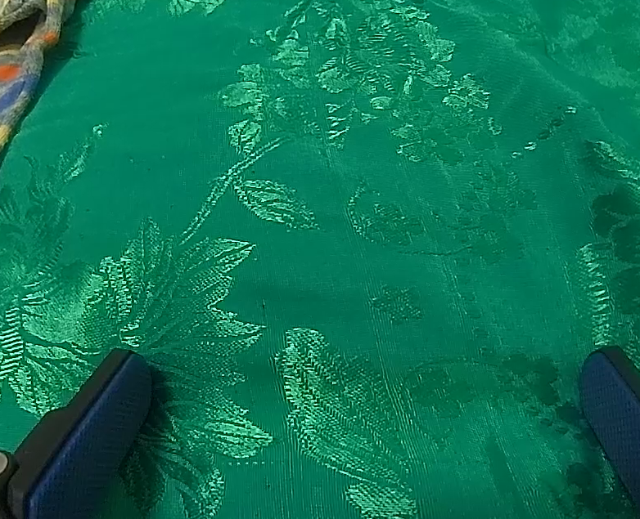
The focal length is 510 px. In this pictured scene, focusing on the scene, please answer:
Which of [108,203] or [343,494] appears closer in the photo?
[343,494]

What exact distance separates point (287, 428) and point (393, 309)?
1.49 inches

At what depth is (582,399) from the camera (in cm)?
9.9

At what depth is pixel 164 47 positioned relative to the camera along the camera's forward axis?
20.0cm

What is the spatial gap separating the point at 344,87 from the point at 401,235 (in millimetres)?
68

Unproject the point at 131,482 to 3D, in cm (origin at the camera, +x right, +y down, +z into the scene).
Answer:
(-4.3, 5.1, 10.1)

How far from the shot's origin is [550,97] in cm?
15.0

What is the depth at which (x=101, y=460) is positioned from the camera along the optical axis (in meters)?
0.085

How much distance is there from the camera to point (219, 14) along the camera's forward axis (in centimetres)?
21.2

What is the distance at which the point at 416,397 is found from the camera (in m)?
0.107

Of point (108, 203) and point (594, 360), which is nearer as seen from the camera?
point (594, 360)

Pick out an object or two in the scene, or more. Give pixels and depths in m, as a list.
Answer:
- green bedspread (439,139): 0.150 m

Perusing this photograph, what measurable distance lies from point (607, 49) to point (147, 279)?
7.48 inches

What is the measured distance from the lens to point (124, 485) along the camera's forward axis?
10.1 cm

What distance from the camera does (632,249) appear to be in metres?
0.116

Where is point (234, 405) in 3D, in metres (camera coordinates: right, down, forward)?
(-0.020, 0.033, 0.110)

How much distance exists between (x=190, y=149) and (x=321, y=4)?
0.330 feet
